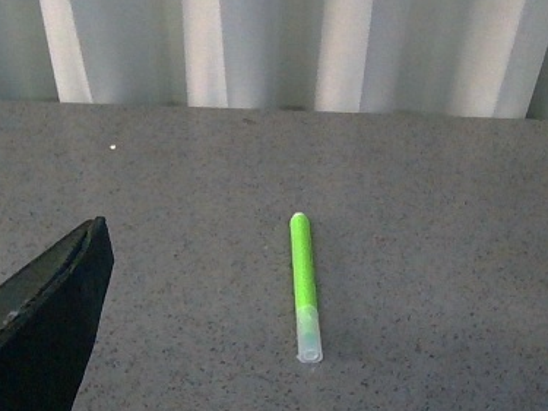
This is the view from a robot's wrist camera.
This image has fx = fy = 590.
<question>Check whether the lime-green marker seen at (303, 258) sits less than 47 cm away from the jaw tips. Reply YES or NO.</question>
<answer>YES</answer>
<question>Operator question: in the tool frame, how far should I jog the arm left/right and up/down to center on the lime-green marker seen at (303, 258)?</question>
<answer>right by 0.4 cm; down by 24.8 cm</answer>
